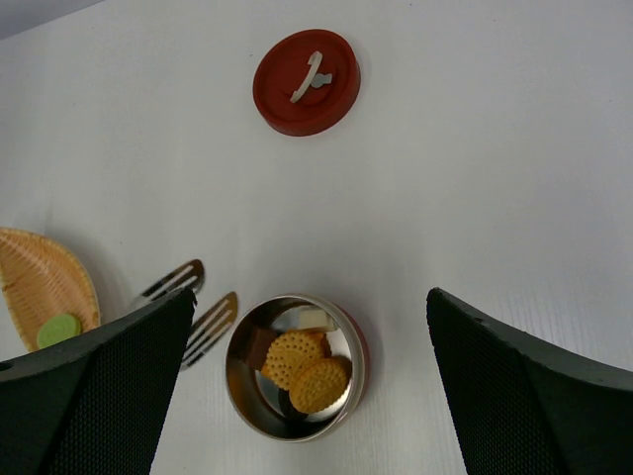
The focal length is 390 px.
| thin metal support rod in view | no |
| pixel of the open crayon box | not in this picture |
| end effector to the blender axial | not in frame |
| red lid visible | yes |
